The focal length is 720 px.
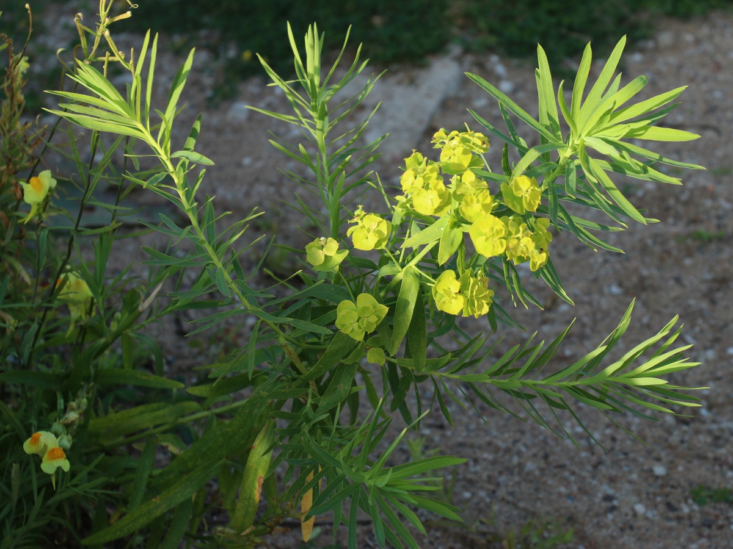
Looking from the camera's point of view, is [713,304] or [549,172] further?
[713,304]

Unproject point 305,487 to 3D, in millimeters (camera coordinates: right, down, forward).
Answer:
(-86, 300, 1005)

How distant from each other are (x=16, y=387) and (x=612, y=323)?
1.80 meters

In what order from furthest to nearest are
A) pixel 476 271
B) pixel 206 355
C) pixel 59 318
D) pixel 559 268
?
pixel 559 268 → pixel 206 355 → pixel 59 318 → pixel 476 271

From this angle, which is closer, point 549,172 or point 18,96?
point 549,172

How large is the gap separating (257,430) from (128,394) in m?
0.66

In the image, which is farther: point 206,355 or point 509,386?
point 206,355

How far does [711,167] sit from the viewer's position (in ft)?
9.52

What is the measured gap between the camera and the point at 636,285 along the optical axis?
250 cm

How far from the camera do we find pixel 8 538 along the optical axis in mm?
1147

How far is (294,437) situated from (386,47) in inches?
98.6

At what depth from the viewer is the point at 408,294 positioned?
36.9 inches

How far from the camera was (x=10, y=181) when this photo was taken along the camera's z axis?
52.0 inches

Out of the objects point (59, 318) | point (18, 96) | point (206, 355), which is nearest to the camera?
point (18, 96)

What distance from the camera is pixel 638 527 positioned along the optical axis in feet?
5.78

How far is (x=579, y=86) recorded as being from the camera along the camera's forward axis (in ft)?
2.90

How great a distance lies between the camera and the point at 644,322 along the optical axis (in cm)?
237

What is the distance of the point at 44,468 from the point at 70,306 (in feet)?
1.29

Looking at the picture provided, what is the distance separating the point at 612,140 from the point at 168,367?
149 centimetres

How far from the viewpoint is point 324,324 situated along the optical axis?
1.07 metres

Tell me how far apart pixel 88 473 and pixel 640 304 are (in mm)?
1835

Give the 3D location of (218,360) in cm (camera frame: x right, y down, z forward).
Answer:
(-36, 21, 175)

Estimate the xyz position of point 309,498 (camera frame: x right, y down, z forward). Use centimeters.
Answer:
(-10, 38, 121)
